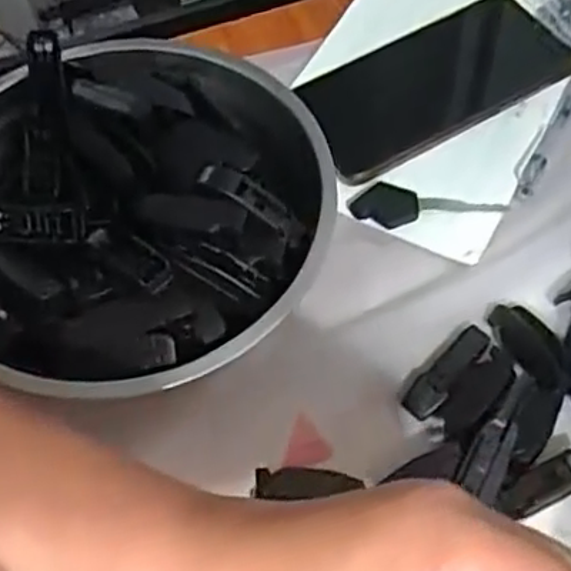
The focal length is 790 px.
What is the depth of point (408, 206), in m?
0.426
